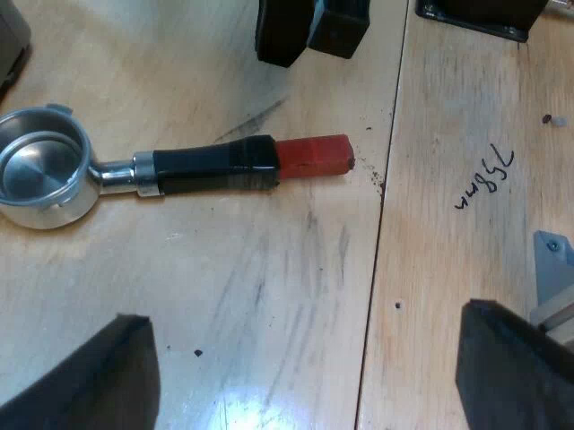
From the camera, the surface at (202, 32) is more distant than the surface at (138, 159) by 8.4 cm.
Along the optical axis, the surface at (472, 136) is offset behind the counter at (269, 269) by 7.2 cm.
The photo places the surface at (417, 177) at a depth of 36.1 cm.
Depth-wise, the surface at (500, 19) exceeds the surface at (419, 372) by 13.9 cm.
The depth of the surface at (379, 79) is 40.0 cm.
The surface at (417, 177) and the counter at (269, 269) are 12.1 cm apart.
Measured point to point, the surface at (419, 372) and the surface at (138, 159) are 19.7 cm apart.
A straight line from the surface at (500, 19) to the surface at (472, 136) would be 12.0 cm long.
